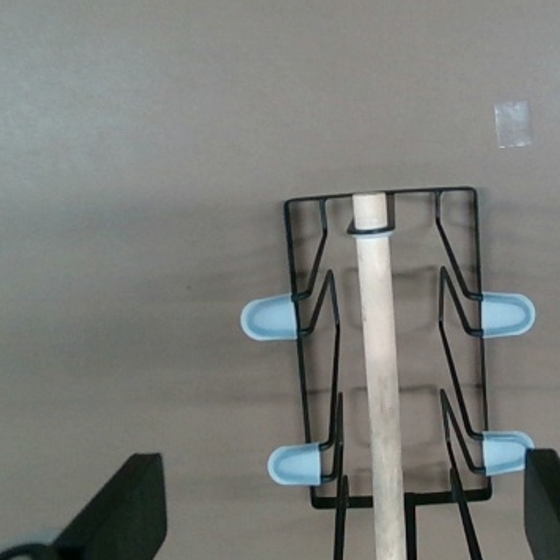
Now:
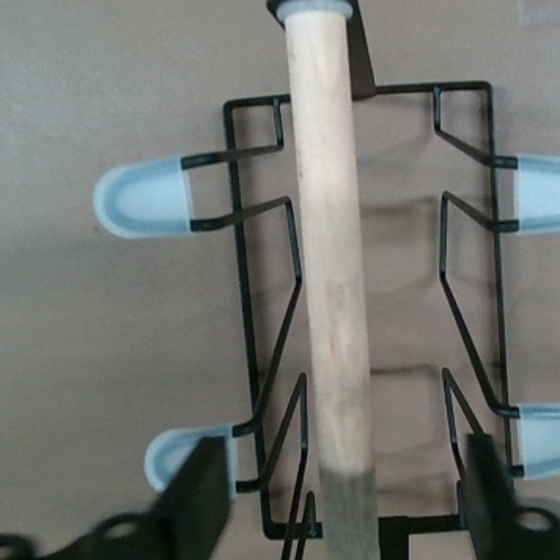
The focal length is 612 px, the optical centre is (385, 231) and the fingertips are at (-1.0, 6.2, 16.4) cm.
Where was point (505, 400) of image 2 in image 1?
[485, 411]
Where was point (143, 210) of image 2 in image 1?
[269, 324]
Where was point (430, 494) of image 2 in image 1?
[430, 477]
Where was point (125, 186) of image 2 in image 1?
[258, 311]
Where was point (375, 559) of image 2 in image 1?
[404, 536]
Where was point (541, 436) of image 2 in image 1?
[496, 450]
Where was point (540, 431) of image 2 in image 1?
[495, 448]
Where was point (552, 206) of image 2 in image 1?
[504, 321]
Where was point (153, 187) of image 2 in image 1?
[275, 312]
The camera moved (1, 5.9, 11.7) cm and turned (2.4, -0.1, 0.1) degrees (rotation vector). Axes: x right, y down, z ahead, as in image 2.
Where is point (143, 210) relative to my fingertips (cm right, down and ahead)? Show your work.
Match in image 1: (269, 324)
Lens distortion: small
Without the rotation = (269, 324) rotated by (-2.4, 0.1, -0.1) degrees = (269, 351)
Disparity in y = 351 − 210 = 141 px
Pixels from centre = 351 − 231 = 120 px
Depth = (focal length × move down − pixels from centre × move ahead) ÷ disparity = (612 × 5.9 − 120 × 11.7) ÷ 141 = (3610.8 − 1404) ÷ 141 = 2206.8 ÷ 141 = 15.7 cm
Right of the camera = (x − centre x) × depth ÷ focal length = (143 − 385) × 15.7 ÷ 612 = -6.2 cm
Down from the camera = (y − centre y) × depth ÷ focal length = (210 − 231) × 15.7 ÷ 612 = -0.5 cm
Offset = (right, down, depth) − fingertips = (-6.2, -0.5, 15.7) − (-1.0, 6.2, 16.4) = (-5.2, -6.7, -0.7) cm
Is that point where the fingertips would close? no
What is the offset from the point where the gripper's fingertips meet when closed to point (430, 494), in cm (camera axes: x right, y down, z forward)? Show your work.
Match in image 1: (430, 477)
Lens distortion: small, but the point shifts too little to triangulate reliably
Depth ≈ 32.3 cm
Right of the camera = (x − centre x) × depth ÷ focal length = (430 − 385) × 32.3 ÷ 612 = 2.4 cm
Down from the camera = (y − centre y) × depth ÷ focal length = (494 − 231) × 32.3 ÷ 612 = 13.9 cm
Offset = (right, down, depth) − fingertips = (2.4, 13.9, 32.3) − (-1.0, 6.2, 16.4) = (3.4, 7.7, 15.9) cm
Is that point where the fingertips would close? no
